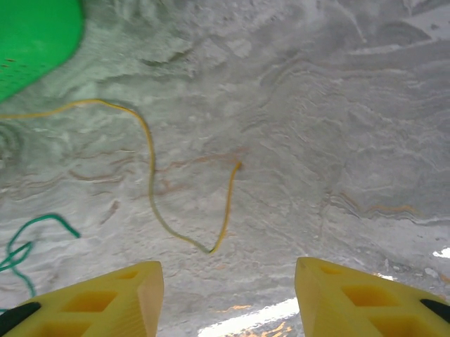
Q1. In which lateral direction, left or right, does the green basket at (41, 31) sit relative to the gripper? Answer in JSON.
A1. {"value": "left"}

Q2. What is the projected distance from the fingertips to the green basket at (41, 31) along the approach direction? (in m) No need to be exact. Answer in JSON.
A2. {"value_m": 0.12}

